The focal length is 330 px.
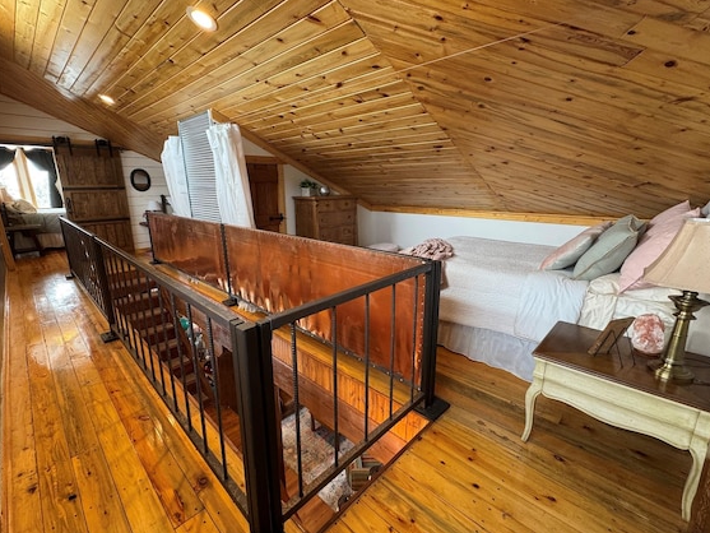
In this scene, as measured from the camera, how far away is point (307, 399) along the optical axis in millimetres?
2586

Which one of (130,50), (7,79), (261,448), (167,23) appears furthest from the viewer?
(7,79)

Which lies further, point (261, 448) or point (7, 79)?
point (7, 79)

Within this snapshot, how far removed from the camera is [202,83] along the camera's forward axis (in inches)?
112

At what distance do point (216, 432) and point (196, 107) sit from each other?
10.7ft

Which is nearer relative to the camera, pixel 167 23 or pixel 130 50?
pixel 167 23

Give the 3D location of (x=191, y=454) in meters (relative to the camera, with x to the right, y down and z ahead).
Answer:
(-0.77, 0.88, 1.51)

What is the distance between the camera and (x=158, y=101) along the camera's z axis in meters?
3.48

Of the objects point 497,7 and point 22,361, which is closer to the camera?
point 497,7

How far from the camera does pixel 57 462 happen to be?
57.0 inches

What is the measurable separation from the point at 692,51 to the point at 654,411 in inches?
55.1

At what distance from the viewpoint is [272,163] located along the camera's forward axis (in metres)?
4.46

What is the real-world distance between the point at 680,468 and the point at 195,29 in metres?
3.49

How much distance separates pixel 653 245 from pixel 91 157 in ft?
23.0

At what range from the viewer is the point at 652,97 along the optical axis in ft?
5.48

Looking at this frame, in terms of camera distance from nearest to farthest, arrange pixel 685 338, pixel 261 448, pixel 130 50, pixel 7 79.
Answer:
pixel 261 448 → pixel 685 338 → pixel 130 50 → pixel 7 79

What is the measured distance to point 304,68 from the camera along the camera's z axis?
230cm

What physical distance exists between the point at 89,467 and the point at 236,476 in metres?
0.68

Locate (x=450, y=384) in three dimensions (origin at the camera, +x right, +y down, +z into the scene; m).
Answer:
(0.59, 0.74, 2.09)

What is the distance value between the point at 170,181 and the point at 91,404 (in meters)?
3.55

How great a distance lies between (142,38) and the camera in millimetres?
2312

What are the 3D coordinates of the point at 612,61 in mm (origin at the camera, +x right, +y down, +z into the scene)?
(1151, -919, 1523)

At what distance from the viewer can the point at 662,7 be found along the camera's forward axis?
119 centimetres
